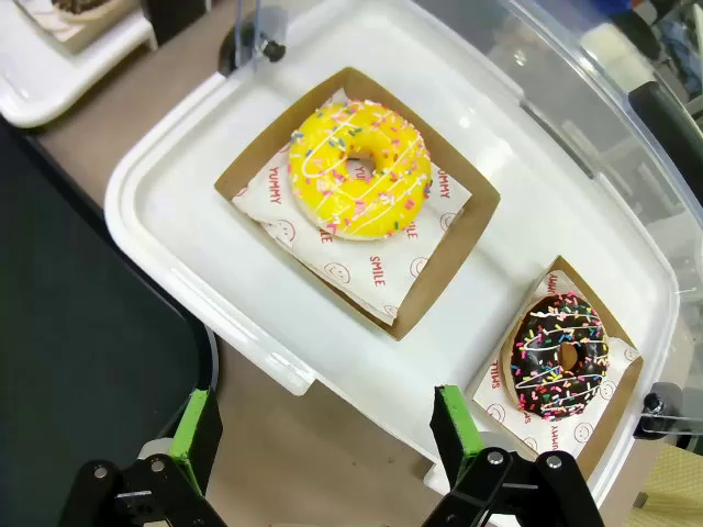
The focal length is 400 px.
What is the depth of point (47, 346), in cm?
20.7
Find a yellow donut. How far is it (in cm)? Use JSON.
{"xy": [371, 208], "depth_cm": 23.4}
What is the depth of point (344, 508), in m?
0.236
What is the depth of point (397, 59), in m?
0.301
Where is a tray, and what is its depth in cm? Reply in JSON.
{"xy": [169, 220], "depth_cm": 23.3}
